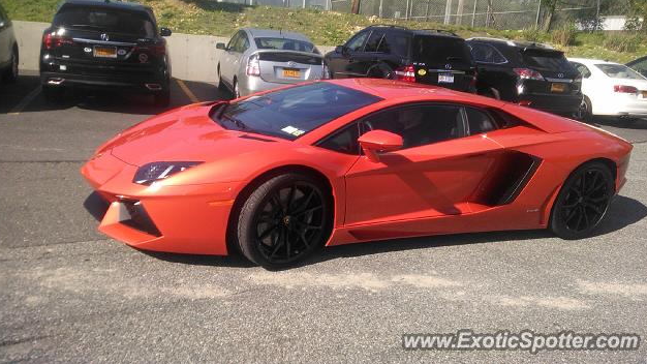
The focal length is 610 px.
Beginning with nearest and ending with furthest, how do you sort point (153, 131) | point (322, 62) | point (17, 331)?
point (17, 331), point (153, 131), point (322, 62)

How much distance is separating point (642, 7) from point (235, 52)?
67.3 feet

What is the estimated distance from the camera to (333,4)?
33456 millimetres

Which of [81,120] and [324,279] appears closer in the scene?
[324,279]

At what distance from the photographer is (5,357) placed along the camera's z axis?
2.88 metres

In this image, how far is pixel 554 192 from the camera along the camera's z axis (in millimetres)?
5143

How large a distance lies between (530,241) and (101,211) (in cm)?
355

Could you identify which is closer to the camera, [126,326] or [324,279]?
[126,326]

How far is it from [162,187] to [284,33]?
864 cm

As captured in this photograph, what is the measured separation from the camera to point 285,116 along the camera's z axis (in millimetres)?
4723

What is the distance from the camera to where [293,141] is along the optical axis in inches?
166

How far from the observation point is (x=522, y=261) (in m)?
4.81

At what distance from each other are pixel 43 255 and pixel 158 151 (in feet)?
3.31

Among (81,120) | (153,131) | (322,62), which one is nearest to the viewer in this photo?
(153,131)

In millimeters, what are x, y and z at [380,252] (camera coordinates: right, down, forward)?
(436, 538, 4641)

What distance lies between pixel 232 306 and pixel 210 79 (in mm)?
12602

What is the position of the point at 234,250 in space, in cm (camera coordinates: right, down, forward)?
(-62, 47, 420)

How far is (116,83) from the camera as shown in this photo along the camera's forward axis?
9.27 metres

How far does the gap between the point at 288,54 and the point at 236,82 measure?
1.32 m

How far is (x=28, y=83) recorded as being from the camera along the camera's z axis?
1181 cm

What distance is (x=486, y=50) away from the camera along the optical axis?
42.4 feet

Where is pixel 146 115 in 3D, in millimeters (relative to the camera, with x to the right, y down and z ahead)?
(-2850, -1072, 9805)

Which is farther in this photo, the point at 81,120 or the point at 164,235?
the point at 81,120
